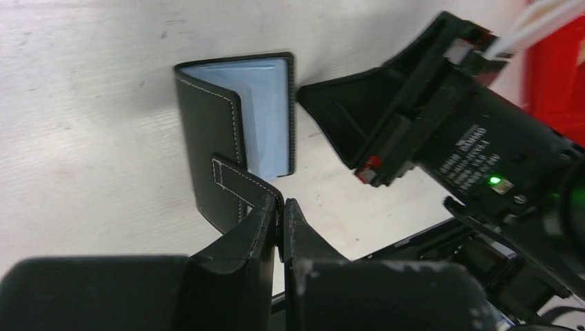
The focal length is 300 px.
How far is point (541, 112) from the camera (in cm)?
35.8
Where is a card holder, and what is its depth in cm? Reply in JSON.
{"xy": [252, 93], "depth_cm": 22.2}
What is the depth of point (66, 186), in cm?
20.0
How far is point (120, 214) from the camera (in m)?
0.23
